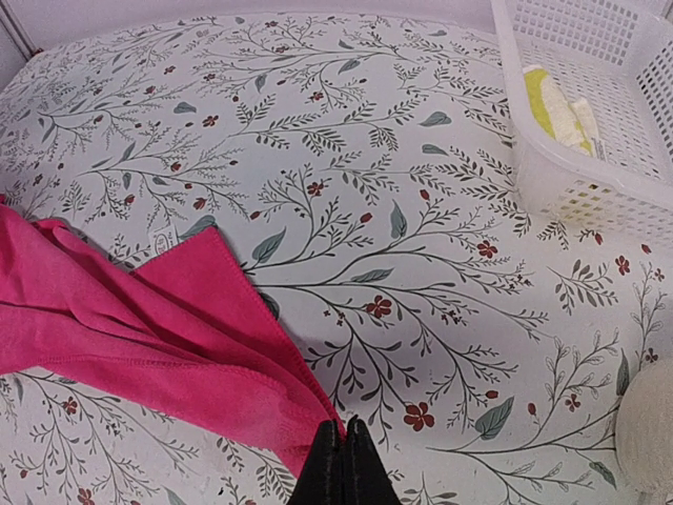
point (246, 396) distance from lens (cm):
19
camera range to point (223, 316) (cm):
23
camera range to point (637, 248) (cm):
24
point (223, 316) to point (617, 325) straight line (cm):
29
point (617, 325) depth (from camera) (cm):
21
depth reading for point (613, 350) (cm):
20
